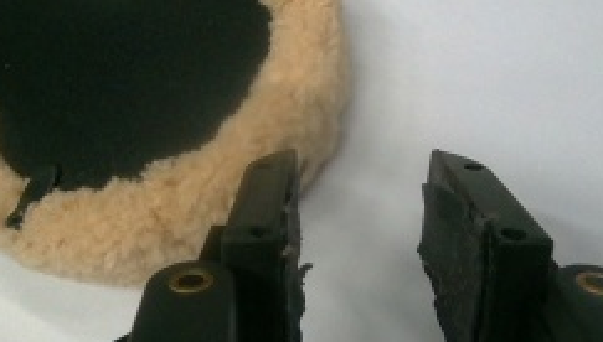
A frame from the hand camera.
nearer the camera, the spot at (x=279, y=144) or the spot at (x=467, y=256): The spot at (x=467, y=256)
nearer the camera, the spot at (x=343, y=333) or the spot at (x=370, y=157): The spot at (x=343, y=333)
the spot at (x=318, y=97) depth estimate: 14.2 cm
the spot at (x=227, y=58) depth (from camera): 15.3 cm
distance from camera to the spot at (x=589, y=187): 14.0 cm
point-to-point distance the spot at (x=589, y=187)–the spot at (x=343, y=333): 7.5 cm
